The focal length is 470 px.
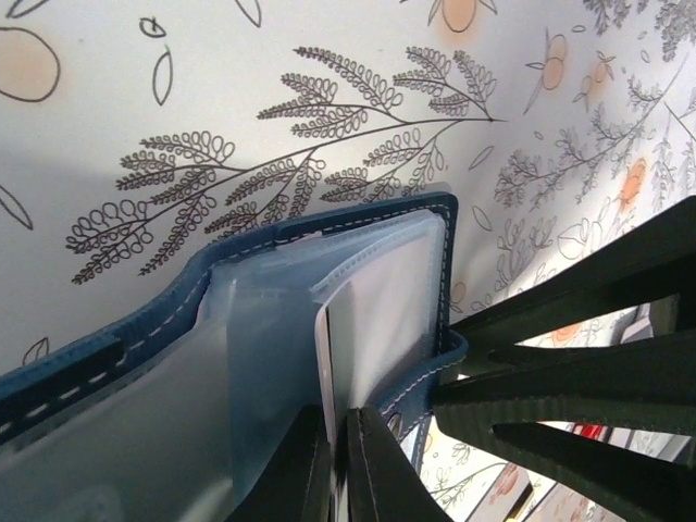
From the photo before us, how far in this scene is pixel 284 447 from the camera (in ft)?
0.237

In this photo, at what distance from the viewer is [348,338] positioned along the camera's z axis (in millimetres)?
96

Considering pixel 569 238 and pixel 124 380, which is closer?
pixel 124 380

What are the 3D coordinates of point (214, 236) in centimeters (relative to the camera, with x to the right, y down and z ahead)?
(-2.5, -0.4, 8.6)

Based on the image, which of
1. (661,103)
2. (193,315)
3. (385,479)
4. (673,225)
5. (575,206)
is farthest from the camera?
(661,103)

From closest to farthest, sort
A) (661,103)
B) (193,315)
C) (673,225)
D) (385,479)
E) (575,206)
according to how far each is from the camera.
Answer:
(385,479), (193,315), (673,225), (575,206), (661,103)

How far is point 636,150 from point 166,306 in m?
0.196

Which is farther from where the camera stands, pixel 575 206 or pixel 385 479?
pixel 575 206

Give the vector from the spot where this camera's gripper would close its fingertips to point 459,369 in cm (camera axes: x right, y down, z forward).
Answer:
(3.3, -0.4, 3.9)

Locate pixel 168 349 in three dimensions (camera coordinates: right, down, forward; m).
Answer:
(-0.032, 0.016, 0.083)

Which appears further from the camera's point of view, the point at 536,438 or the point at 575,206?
the point at 575,206

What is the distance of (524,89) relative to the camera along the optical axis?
0.435 ft

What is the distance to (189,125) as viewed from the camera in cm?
7.6

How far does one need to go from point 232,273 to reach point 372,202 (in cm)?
3.8

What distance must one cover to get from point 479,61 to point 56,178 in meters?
0.097

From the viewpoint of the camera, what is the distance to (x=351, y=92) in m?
0.095

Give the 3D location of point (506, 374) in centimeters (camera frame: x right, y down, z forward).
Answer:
(3.8, 2.8, 11.5)

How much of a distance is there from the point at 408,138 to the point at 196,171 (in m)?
0.052

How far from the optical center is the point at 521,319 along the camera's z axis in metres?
0.129

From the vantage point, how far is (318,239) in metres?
0.098

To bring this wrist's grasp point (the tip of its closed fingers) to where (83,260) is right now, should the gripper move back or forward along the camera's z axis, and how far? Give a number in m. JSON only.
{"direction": "back", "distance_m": 0.023}

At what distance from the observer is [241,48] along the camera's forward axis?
7.8 cm

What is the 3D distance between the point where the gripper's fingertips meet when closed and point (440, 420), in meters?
0.043

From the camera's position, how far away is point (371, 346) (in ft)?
0.340

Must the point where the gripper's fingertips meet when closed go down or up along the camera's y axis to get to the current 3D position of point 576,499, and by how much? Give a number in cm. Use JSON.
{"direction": "down", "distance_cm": 12.1}

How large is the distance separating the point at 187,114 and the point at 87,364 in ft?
0.142

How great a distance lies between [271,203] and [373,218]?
0.089ft
